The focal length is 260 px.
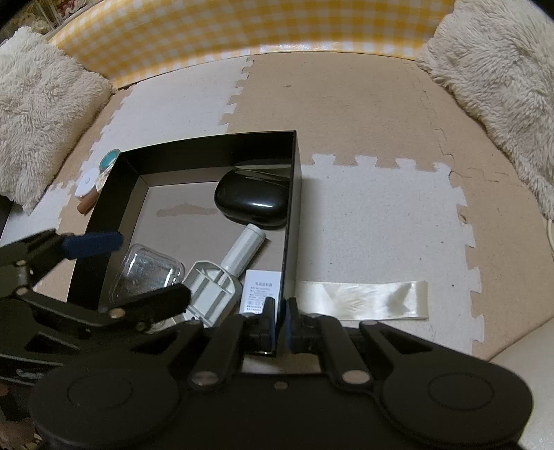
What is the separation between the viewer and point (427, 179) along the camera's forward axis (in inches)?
9.71

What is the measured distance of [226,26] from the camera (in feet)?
1.109

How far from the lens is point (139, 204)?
0.275 m

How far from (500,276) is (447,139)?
0.601 feet

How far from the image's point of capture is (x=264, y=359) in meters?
0.187

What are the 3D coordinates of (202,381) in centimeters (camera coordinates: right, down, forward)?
(-1.9, 3.3, 5.2)

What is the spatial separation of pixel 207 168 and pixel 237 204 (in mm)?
63

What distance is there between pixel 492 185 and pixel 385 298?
0.683 feet

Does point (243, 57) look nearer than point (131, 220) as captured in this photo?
No

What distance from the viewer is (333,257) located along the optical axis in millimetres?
226

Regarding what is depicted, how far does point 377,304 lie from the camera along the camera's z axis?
0.654ft

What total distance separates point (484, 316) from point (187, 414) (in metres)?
0.255

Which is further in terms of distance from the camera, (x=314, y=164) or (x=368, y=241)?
(x=314, y=164)

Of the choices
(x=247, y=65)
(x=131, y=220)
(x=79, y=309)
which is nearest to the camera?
(x=79, y=309)

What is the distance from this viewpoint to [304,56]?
1.241 ft

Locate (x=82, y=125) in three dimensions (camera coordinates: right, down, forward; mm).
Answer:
(-433, -249, 388)

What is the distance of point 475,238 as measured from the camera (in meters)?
0.213

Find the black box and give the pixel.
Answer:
(293, 221)
